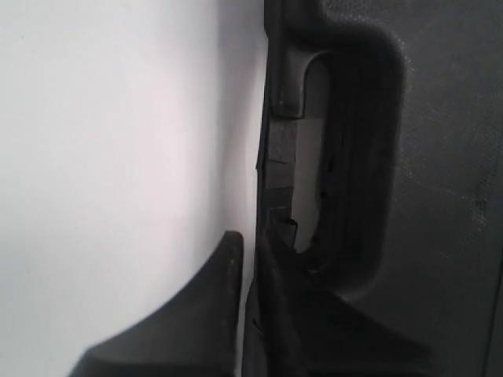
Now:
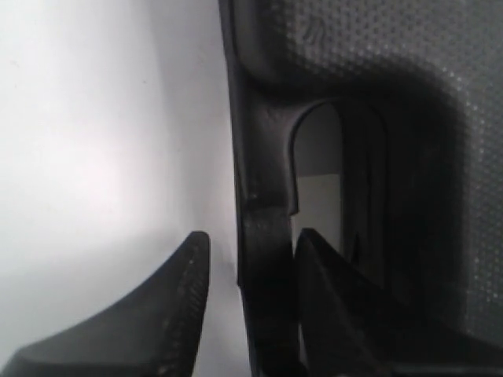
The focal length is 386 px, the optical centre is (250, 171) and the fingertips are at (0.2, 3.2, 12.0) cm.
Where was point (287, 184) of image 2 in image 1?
[300, 100]
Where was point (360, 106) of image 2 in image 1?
[347, 62]
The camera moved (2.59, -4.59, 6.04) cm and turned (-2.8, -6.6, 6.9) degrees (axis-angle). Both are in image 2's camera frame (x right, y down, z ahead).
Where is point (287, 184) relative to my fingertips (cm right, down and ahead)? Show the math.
Match in image 1: (300, 100)
Lens distortion: small
With the camera's turn undone = (300, 100) rotated by (2.8, 6.6, -6.9) degrees = (336, 70)
Parallax in y = 70 - 184 = -114 px
Pixels from centre = 70 - 171 = -101 px
Depth = (focal length * move down - pixels from centre * move ahead) / parallax = (386 * (-4.59) - (-101) * 6.04) / (-114) = (-1771.74 - (-610.04)) / (-114) = -1161.7 / (-114) = 10.2 cm
Right of the camera = (x - centre x) * depth / focal length = (287 - 250) * 10.2 / 386 = 1.0 cm
Down from the camera = (y - centre y) * depth / focal length = (184 - 171) * 10.2 / 386 = 0.3 cm
From the fingertips = (right, down, depth) - fingertips = (1.0, 0.3, 10.2) - (0.2, 3.2, 12.0) = (0.8, -2.9, -1.8) cm
Between the fingers? no
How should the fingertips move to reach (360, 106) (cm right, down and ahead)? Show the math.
Match in image 1: (347, 62)
Lens distortion: small
With the camera's turn undone = (347, 62) rotated by (2.8, 6.6, -6.9) degrees = (382, 23)
Parallax in y = 23 - 106 = -83 px
Pixels from centre = 23 - 171 = -148 px
Depth = (focal length * move down - pixels from centre * move ahead) / parallax = (386 * (-4.59) - (-148) * 6.04) / (-83) = (-1771.74 - (-893.92)) / (-83) = -877.82 / (-83) = 10.6 cm
Right of the camera = (x - centre x) * depth / focal length = (360 - 250) * 10.6 / 386 = 3.0 cm
Down from the camera = (y - centre y) * depth / focal length = (106 - 171) * 10.6 / 386 = -1.8 cm
From the fingertips = (right, down, depth) - fingertips = (3.0, -1.8, 10.6) - (0.2, 3.2, 12.0) = (2.8, -5.0, -1.4) cm
Between the fingers? no
